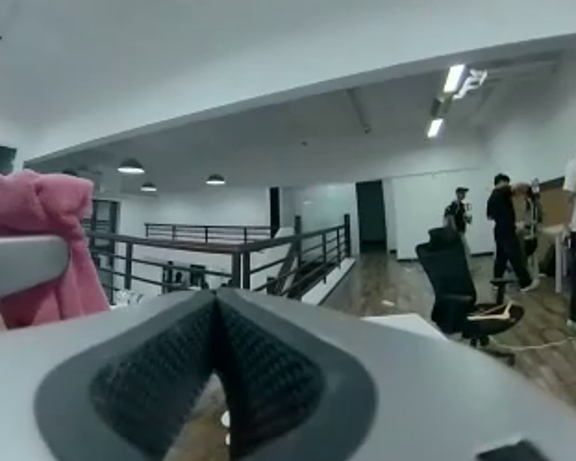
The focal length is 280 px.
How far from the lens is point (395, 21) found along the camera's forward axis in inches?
60.55

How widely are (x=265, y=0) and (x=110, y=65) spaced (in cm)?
221.7

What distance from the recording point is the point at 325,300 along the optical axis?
13.454 ft

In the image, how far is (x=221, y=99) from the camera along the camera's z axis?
203.5 centimetres

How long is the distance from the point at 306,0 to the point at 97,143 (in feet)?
9.423

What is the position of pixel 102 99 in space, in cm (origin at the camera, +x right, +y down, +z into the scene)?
(-225.8, -153.3, 264.3)

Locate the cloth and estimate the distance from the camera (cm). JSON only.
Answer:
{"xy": [19, 228], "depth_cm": 11.8}

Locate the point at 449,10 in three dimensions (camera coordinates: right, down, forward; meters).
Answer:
(1.160, -1.307, 1.406)

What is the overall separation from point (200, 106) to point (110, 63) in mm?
1815

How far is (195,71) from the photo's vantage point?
2129 millimetres

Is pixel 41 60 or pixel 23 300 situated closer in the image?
pixel 23 300

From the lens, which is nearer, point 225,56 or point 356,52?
point 356,52

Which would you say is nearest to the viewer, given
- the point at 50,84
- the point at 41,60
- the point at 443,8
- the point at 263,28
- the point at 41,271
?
the point at 41,271

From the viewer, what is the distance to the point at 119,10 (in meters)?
1.963

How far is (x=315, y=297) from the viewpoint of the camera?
400.2 centimetres

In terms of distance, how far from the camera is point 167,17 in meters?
2.175

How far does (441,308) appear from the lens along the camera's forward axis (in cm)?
193.7

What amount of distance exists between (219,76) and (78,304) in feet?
7.665
